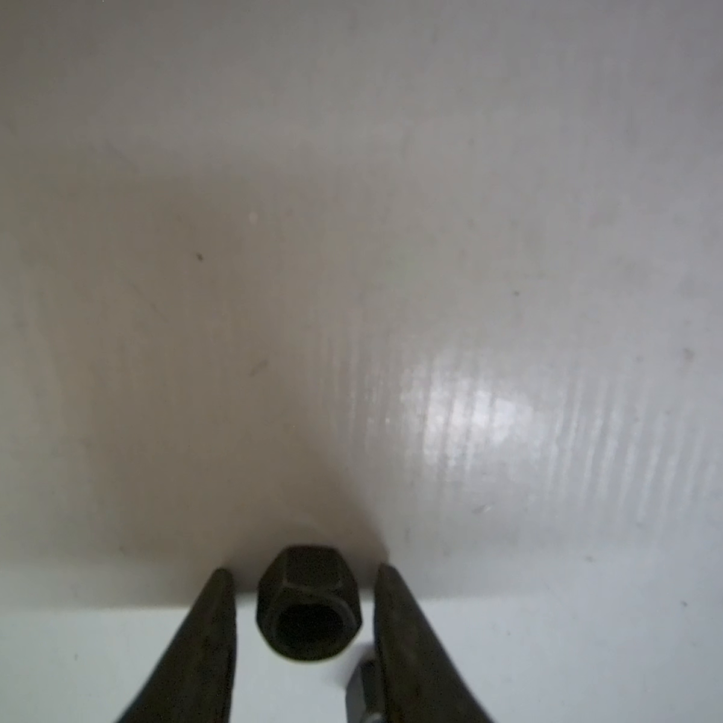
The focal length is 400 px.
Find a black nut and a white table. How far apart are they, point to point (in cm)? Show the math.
Black nut: pixel (309, 611), depth ≈ 8.9 cm
White table: pixel (607, 249), depth ≈ 6.9 cm
Offset across the image ≈ 8.6 cm
Depth offset = 8.9 - 6.9 = 2.0 cm
Total distance = √(offset across the image² + depth offset²) = √(8.6² + 2.0²) = 8.8 cm
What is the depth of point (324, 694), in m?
0.111
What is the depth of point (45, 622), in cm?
10.0
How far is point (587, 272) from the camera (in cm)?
7.1
